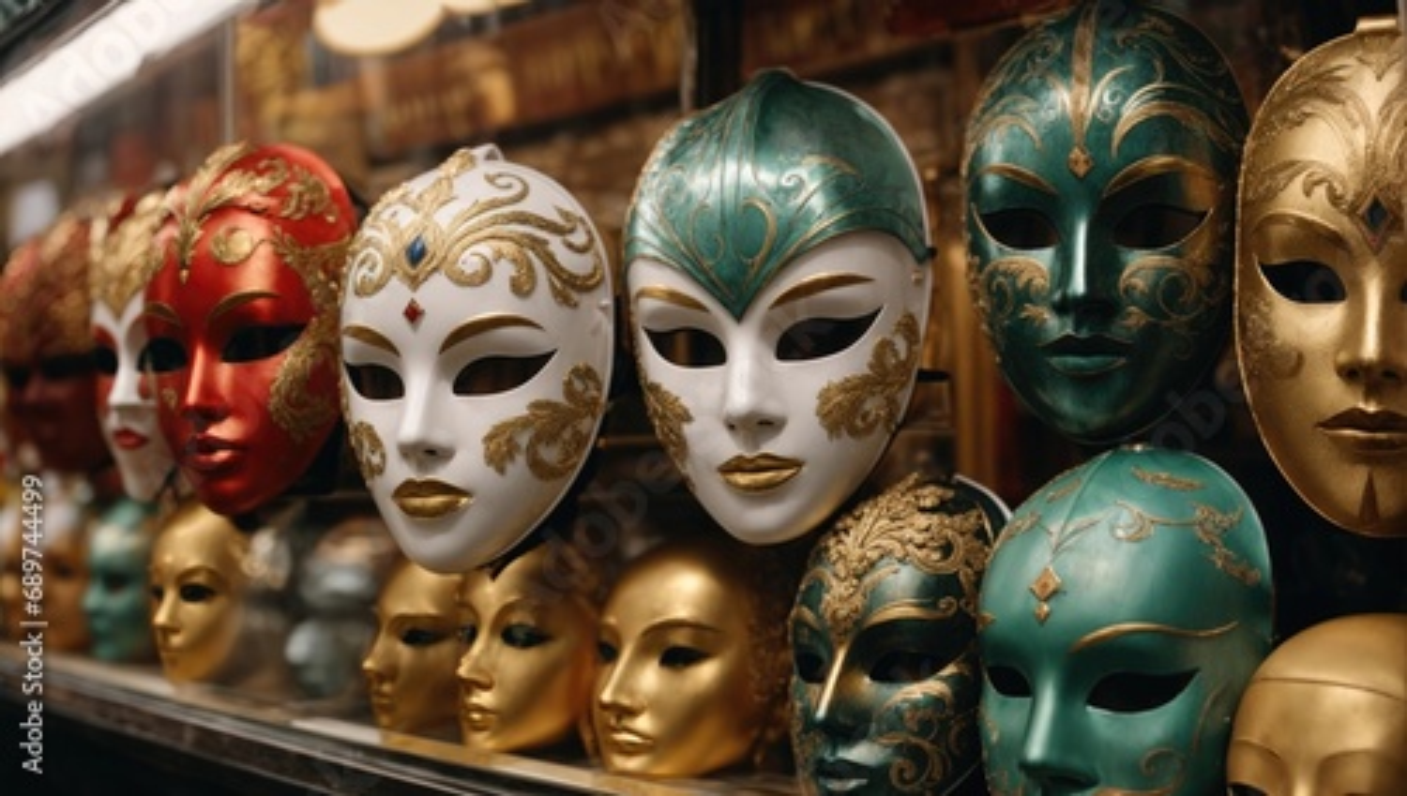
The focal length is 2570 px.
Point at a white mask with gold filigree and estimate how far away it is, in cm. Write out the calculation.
Position in the image: (471, 355)
Edge pixels: (460, 569), (488, 147)
Size in the image = √((488 - 460)² + (569 - 147)²) = 423 px
Physical size ≈ 23.6 cm
Distance = focal length · physical size / size in the image = 2570 · 23.6 / 423 = 143.4 cm
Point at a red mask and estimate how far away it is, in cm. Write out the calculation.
Position in the image: (249, 322)
Edge pixels: (232, 513), (263, 147)
Size in the image = √((263 - 232)² + (513 - 147)²) = 367 px
Physical size ≈ 22.5 cm
Distance = focal length · physical size / size in the image = 2570 · 22.5 / 367 = 157.6 cm
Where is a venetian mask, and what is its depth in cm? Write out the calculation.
Position in the image: (778, 302)
Edge pixels: (766, 538), (789, 77)
Size in the image = √((789 - 766)² + (538 - 77)²) = 462 px
Physical size ≈ 24.1 cm
Distance = focal length · physical size / size in the image = 2570 · 24.1 / 462 = 134.1 cm
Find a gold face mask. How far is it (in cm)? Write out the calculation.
Position in the image: (685, 665)
Edge pixels: (668, 774), (704, 544)
Size in the image = √((704 - 668)² + (774 - 544)²) = 233 px
Physical size ≈ 12.5 cm
Distance = focal length · physical size / size in the image = 2570 · 12.5 / 233 = 137.9 cm
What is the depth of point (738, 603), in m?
1.39
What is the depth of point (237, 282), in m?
1.56
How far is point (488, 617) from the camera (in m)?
1.48
